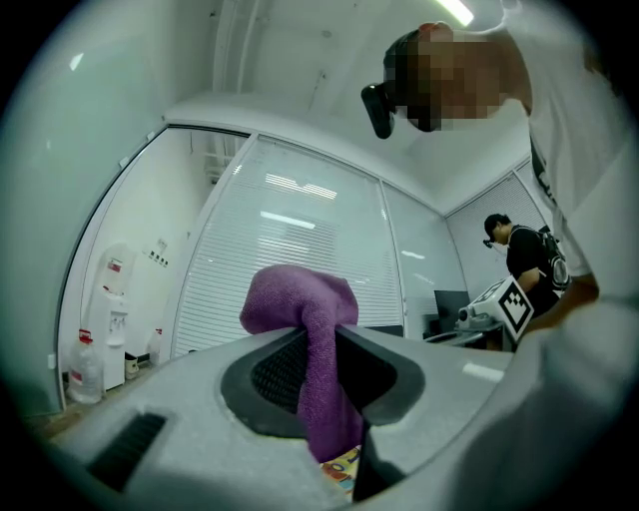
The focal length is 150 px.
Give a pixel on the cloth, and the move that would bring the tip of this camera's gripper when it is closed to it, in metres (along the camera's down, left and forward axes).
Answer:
(311, 328), offset (-0.003, 0.013, -0.016)

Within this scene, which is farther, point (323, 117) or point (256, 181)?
point (323, 117)

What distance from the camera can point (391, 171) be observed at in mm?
1678

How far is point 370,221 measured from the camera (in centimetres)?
112.0

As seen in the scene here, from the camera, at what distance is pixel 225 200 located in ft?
2.468

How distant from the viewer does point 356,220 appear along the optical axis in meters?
1.068

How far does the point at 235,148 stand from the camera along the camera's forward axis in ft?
6.300

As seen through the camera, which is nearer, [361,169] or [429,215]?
[361,169]

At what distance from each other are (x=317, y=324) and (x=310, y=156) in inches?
56.39

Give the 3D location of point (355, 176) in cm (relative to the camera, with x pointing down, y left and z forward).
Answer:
(-73.3, -35.3, 132.1)

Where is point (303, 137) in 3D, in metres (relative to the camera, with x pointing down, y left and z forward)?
(-1.128, 0.152, 1.251)

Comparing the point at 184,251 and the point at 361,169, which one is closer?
the point at 184,251

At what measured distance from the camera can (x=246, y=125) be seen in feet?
3.421

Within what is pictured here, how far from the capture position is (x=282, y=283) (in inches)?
4.37

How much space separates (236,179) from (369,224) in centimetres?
98.1

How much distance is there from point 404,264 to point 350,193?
715 millimetres

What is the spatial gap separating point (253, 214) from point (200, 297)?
0.503m

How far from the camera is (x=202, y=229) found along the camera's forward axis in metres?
0.632
